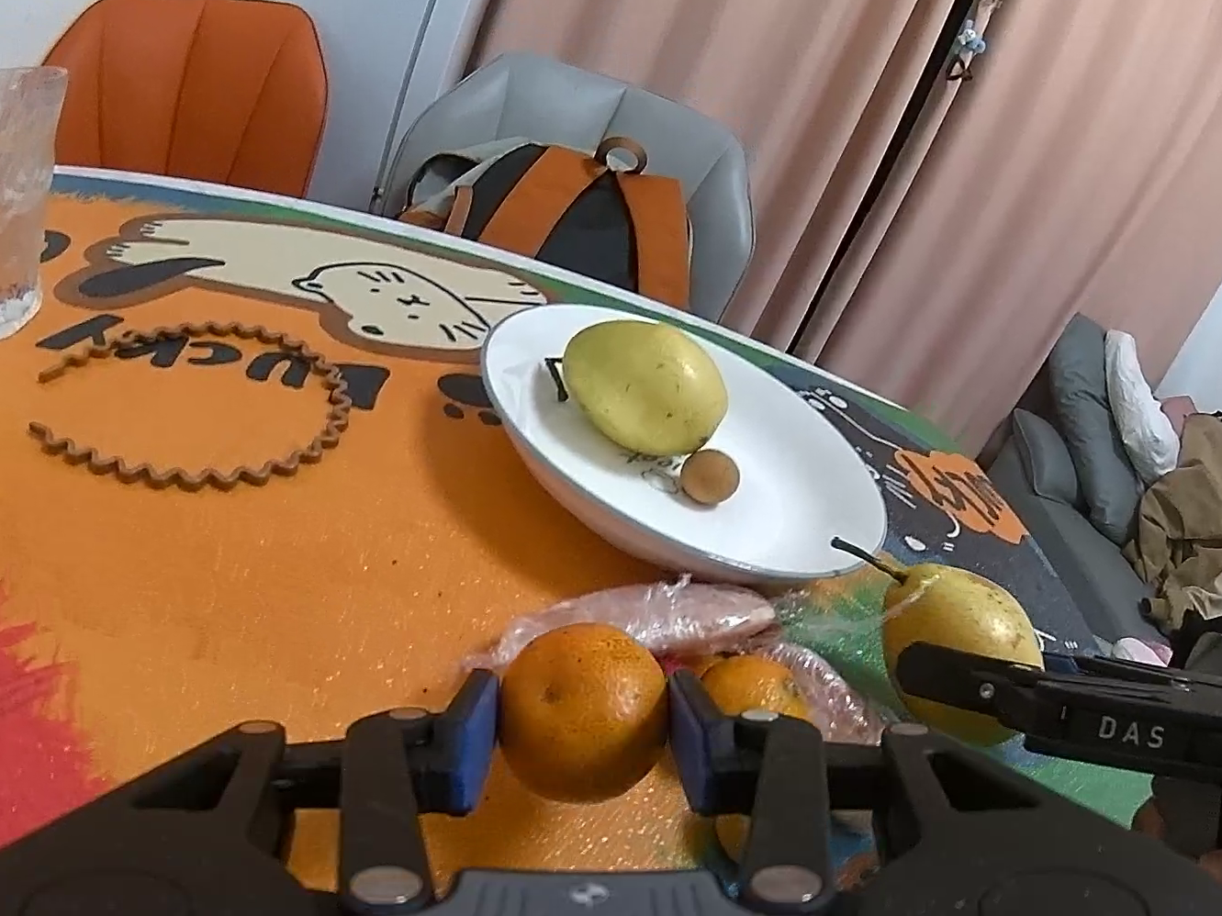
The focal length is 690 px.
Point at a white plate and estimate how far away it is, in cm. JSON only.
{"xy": [804, 493], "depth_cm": 34.6}
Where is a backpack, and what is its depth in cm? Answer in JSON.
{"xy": [570, 211], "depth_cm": 73.4}
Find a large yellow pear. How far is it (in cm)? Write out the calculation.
Pixel: (646, 385)
Edge pixels: (578, 333), (711, 434)
Size in pixels = sqrt((711 - 578)**2 + (434 - 333)**2) = 167 px
True size ~ 7.7 cm
Distance = focal length * true size / size in pixels = 690 * 7.7 / 167 = 31.8 cm
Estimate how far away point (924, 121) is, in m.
1.29
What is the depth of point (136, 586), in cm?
18.2
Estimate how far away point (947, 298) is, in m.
1.60
